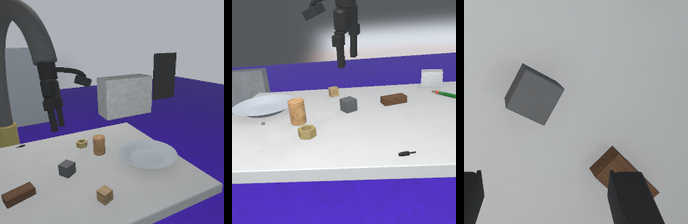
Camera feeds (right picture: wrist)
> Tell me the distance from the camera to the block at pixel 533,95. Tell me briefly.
About 23.2 centimeters from the camera.
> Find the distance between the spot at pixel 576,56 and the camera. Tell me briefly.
Estimated at 27.0 centimeters.
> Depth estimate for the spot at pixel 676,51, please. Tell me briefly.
Maybe 29.7 centimeters.
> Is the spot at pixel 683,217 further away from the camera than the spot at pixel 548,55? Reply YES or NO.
YES
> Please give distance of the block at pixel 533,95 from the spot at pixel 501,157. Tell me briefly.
About 8.5 centimeters apart.
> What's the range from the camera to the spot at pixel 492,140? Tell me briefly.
I'd say 27.2 centimeters.
